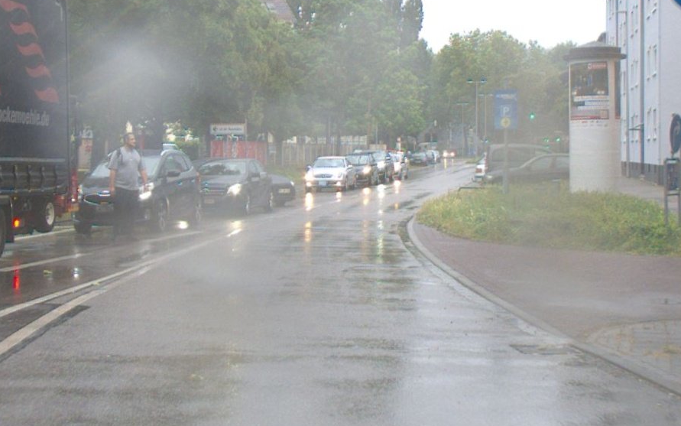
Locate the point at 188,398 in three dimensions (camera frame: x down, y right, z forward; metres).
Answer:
(1.06, -0.92, 7.46)

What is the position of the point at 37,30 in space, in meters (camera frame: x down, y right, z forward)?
(-2.60, -4.55, 18.26)

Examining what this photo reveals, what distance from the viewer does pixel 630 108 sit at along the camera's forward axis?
9.79 metres

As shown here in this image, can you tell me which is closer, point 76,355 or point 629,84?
point 76,355

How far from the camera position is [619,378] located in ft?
31.4

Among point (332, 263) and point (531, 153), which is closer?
point (531, 153)

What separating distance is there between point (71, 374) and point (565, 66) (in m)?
4.45

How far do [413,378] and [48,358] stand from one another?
2658 mm

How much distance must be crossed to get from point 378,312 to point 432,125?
8.91ft

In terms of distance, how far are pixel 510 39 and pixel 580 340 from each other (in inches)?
105

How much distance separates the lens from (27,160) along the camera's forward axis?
17.9 meters

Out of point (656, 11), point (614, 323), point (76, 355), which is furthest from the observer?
point (614, 323)

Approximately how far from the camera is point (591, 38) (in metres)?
9.85

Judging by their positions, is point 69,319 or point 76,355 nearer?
point 76,355

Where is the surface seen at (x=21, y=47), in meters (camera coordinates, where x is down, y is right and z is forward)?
(-2.30, -4.65, 17.70)

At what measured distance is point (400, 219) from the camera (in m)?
30.1

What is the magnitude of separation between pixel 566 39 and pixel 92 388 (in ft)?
15.0

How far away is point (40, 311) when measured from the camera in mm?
11174

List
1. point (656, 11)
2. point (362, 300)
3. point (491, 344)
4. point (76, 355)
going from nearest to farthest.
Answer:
point (76, 355), point (656, 11), point (491, 344), point (362, 300)

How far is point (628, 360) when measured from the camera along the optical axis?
972 centimetres

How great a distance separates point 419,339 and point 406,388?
7.37ft

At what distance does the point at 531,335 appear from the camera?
9842 millimetres

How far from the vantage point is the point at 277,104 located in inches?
2838
